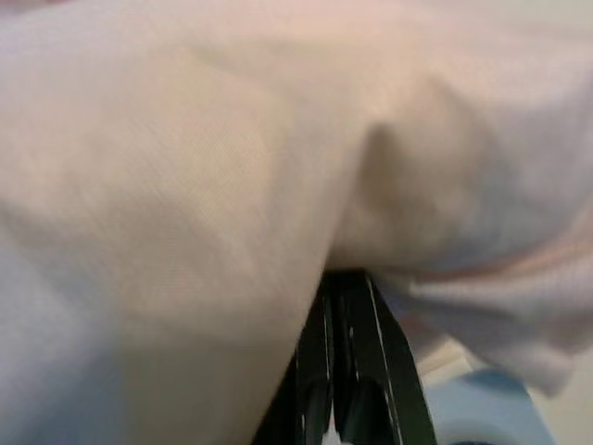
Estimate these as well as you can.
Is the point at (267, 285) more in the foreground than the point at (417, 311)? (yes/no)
Yes
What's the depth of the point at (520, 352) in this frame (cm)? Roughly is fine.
10 centimetres
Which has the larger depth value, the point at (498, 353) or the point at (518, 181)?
The point at (498, 353)
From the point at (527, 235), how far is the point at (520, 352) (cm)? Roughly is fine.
4 centimetres
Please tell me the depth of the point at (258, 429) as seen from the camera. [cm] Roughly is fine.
6 centimetres
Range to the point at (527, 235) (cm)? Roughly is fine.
8 centimetres
